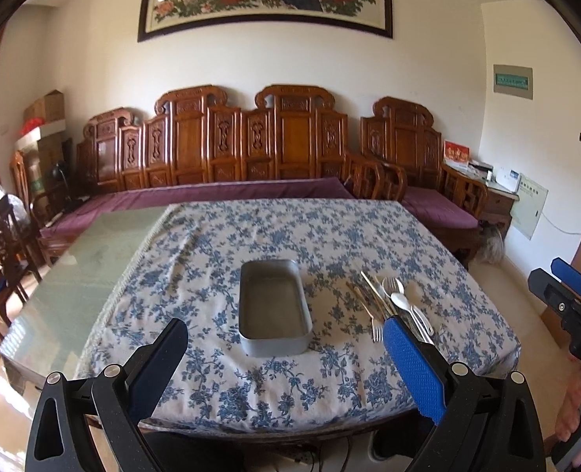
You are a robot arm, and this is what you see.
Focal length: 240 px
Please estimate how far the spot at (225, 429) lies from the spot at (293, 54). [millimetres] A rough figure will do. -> approx. 1842 millimetres
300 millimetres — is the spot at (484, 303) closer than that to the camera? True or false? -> false
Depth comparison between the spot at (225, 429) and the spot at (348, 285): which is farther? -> the spot at (348, 285)
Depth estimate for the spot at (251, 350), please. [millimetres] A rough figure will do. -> approx. 363 millimetres
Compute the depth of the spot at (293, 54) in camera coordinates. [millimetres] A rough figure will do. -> approx. 1294 millimetres
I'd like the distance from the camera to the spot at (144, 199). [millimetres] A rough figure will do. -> approx. 1295 millimetres
